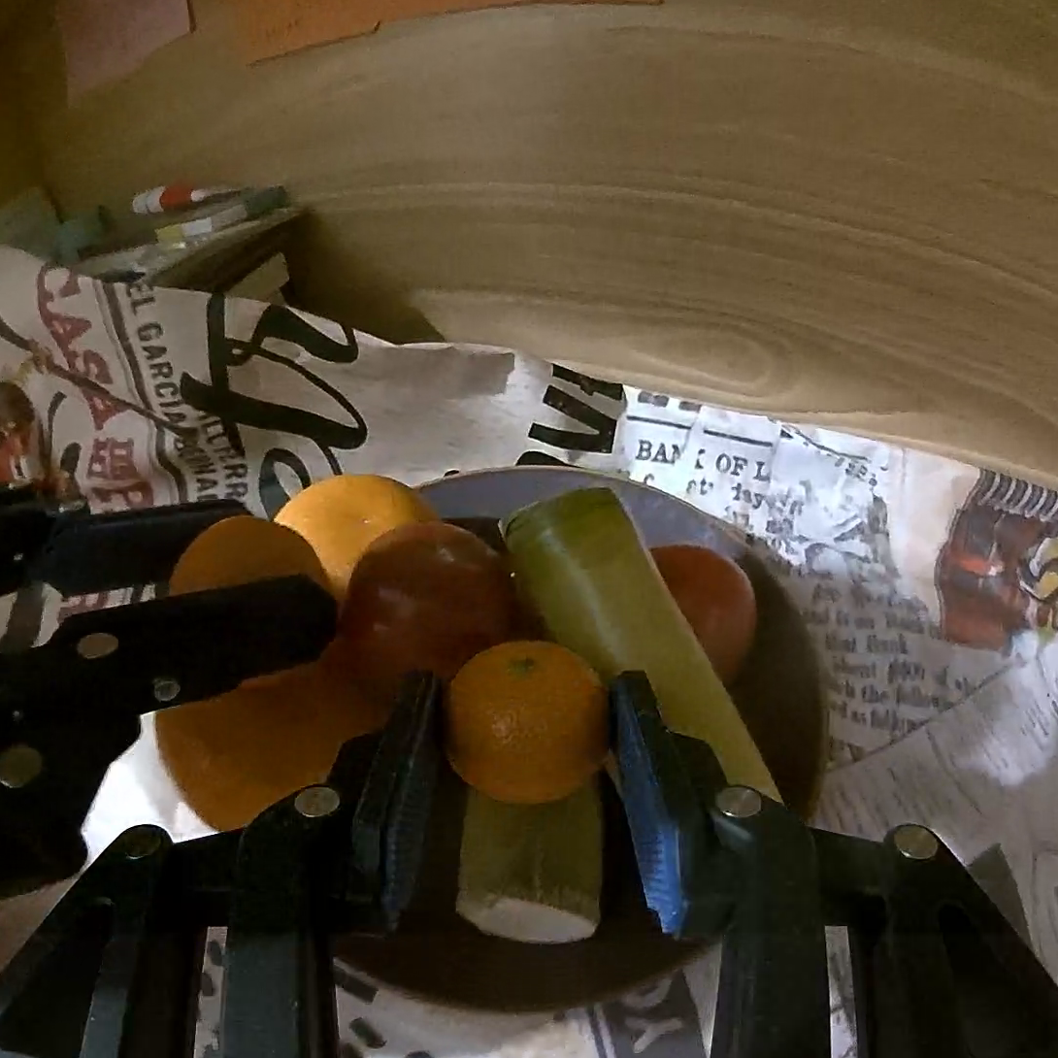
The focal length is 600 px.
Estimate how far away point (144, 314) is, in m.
0.20
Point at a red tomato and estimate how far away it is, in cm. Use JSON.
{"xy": [708, 586], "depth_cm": 16.2}
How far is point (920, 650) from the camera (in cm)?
19.0
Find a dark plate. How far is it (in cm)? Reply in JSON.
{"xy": [443, 959], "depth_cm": 12.7}
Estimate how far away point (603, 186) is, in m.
0.20
